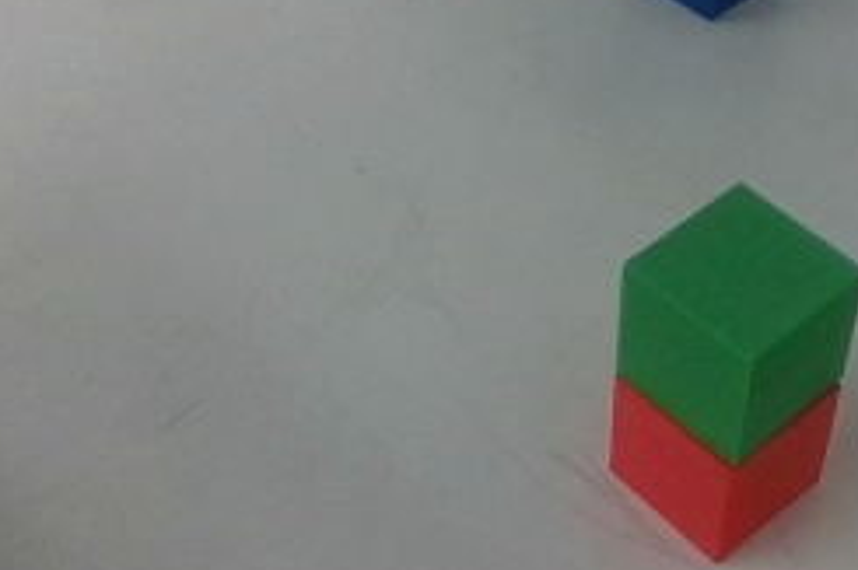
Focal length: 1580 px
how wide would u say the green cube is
69mm
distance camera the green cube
443mm
